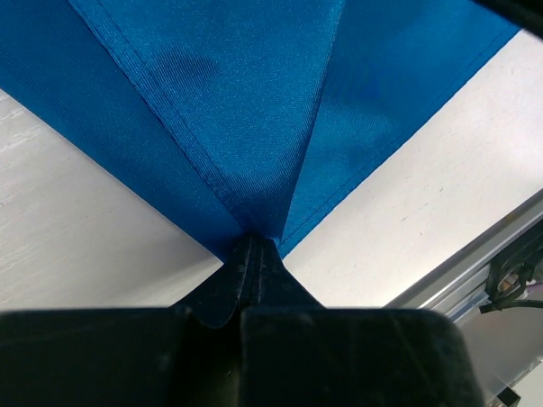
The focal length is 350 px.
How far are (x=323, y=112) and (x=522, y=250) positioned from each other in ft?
0.924

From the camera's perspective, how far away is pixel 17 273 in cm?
11.1

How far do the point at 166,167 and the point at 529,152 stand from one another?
25.0cm

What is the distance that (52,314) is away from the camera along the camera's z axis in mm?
33

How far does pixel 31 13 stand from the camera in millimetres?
82

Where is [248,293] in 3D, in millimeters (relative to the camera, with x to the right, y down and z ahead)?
(-6, 22, 86)

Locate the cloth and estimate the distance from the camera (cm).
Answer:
(252, 102), 12.0 cm

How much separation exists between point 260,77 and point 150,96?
0.119ft

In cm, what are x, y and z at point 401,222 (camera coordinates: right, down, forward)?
(7.6, 1.1, 20.6)

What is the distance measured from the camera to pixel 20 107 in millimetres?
91

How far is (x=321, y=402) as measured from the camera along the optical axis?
0.028 m

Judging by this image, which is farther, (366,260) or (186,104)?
(366,260)

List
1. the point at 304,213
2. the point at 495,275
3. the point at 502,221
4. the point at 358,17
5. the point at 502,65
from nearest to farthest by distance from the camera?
the point at 358,17 < the point at 304,213 < the point at 502,65 < the point at 502,221 < the point at 495,275

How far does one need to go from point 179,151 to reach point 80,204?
3.5 cm

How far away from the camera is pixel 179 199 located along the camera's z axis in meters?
0.125

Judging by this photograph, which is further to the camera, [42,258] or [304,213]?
[304,213]

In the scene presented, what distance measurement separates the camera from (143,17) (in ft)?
0.303

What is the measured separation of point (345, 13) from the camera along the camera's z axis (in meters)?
0.118
